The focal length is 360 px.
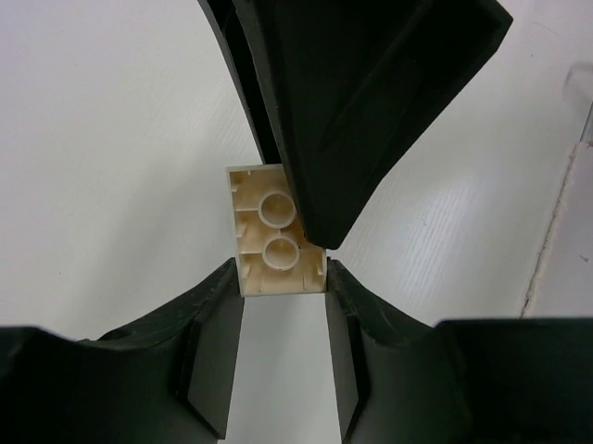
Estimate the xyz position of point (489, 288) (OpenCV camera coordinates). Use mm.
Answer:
(186, 65, 354)

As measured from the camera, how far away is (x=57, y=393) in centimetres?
4.2

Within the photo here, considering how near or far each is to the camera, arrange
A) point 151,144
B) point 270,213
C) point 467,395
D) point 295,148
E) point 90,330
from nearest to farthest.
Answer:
point 467,395
point 295,148
point 270,213
point 90,330
point 151,144

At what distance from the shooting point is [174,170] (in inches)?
13.45

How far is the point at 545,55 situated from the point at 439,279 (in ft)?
0.94

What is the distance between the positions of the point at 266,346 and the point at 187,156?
19.1 centimetres

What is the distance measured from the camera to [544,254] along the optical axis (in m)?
0.36

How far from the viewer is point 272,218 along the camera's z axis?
130mm

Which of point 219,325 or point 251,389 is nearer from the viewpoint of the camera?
point 219,325

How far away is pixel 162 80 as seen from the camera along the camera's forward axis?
1.162ft

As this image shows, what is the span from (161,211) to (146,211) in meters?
0.01

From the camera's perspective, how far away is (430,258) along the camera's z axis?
35.3 centimetres

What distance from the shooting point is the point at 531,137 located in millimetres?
384

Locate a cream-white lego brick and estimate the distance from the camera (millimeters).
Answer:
(275, 231), 133 millimeters

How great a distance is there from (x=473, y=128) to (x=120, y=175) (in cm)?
35.6

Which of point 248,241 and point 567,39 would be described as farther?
point 567,39

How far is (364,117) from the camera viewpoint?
0.10m

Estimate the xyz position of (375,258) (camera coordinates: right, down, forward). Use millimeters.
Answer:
(72, 35, 348)
